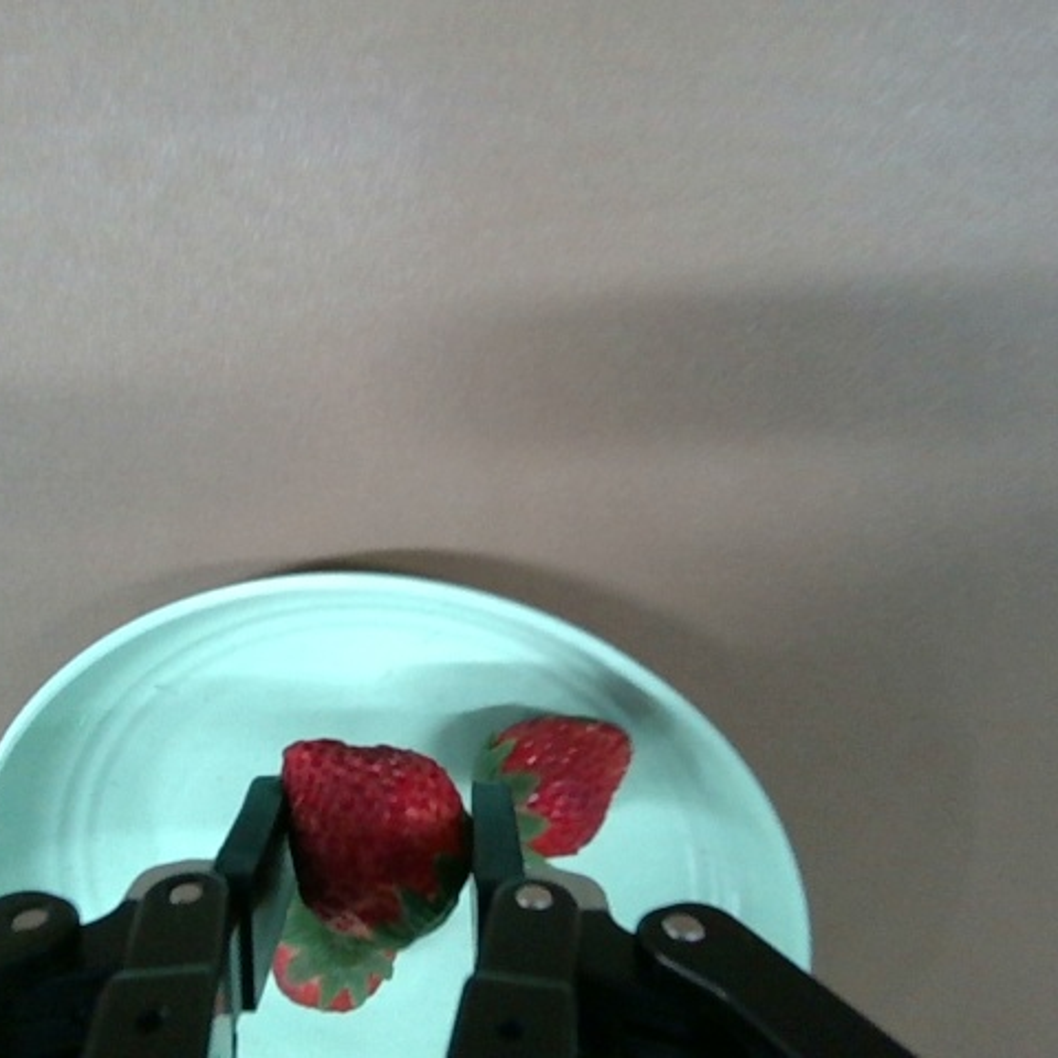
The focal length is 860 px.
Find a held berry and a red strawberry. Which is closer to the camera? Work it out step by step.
Held berry: pixel (565, 776), depth ~ 17.9 cm
Red strawberry: pixel (366, 814), depth ~ 13.7 cm
Compare the depths: 13.7 < 17.9
Answer: red strawberry
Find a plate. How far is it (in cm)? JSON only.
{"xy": [166, 730], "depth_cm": 21.0}
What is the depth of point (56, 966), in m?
0.106
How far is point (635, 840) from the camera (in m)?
0.207
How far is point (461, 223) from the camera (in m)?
0.173
